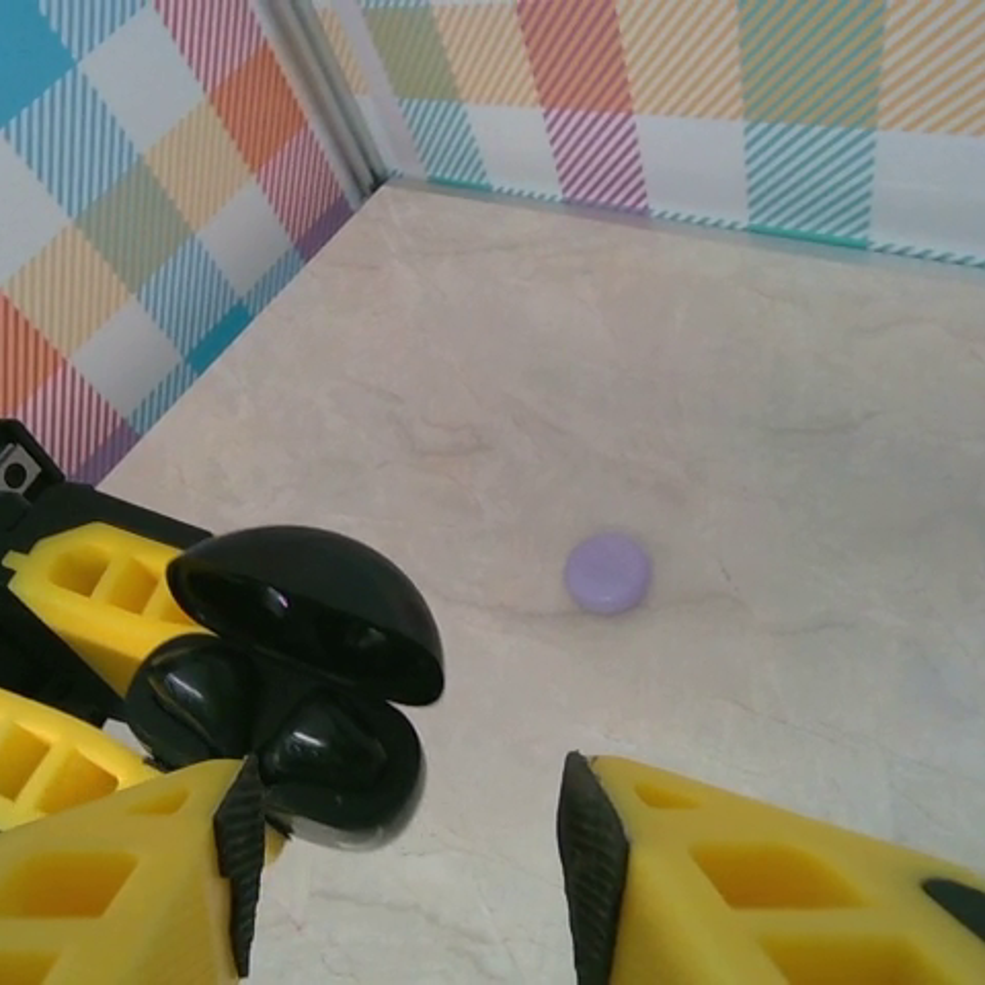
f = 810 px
In the end effector's own frame, reaching the lid at column 304, row 596 takes a move of 15 mm left, 9 mm up and 29 mm forward.
